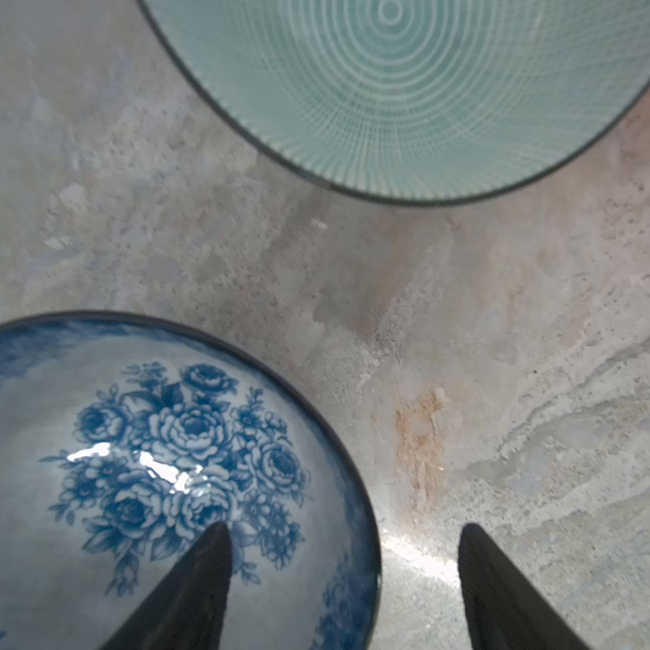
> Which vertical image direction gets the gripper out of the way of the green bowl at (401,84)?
down
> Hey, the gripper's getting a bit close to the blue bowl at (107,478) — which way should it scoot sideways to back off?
right
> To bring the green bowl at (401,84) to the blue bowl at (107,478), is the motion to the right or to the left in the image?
left
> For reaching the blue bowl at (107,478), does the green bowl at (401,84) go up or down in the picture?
down
